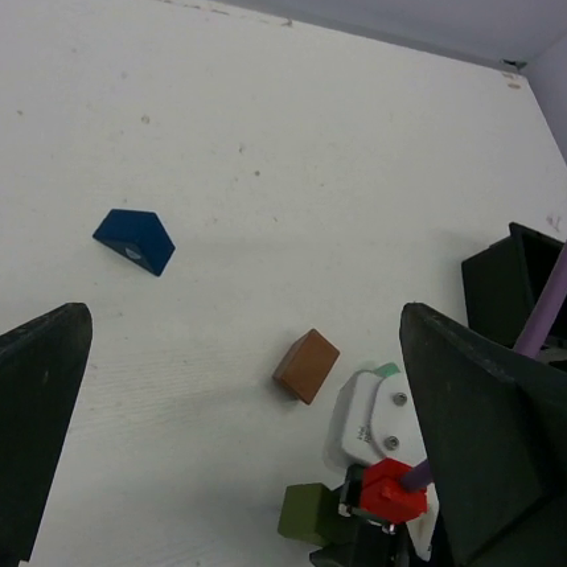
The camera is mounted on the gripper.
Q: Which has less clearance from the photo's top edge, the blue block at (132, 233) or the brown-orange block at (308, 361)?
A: the blue block
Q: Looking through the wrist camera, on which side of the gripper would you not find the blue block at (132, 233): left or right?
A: right
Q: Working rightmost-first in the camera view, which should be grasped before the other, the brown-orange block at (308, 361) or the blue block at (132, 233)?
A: the brown-orange block
